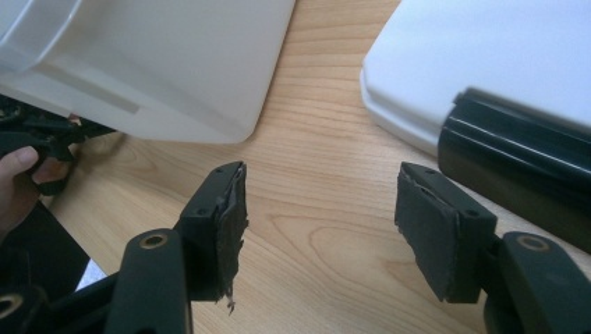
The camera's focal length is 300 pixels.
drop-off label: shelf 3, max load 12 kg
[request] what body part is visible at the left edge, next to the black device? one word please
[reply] hand
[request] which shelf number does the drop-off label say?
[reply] shelf 3
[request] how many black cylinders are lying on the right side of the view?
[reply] there is one black cylinder on the right.
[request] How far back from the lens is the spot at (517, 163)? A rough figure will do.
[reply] The camera sees the spot at (517, 163) at a depth of 10 centimeters.
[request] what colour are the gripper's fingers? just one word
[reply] black
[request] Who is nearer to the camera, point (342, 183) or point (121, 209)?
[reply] Of point (342, 183) and point (121, 209), the camera is closer to point (342, 183).
